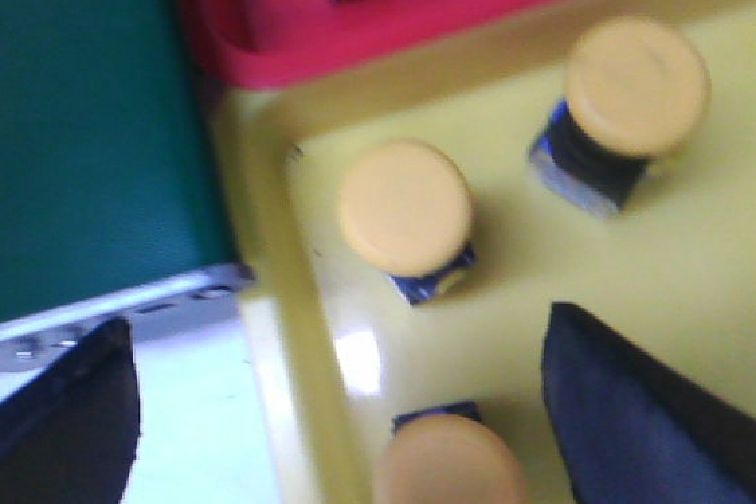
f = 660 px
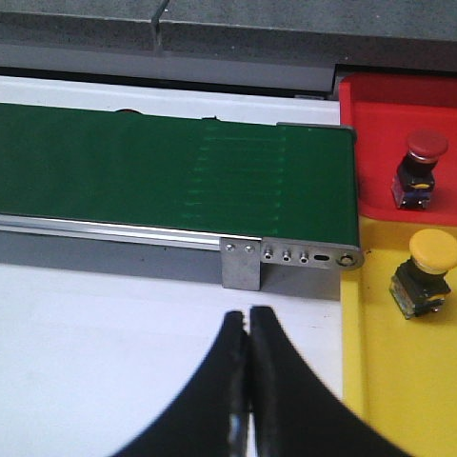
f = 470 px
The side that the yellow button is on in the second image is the right.
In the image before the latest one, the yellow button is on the right.
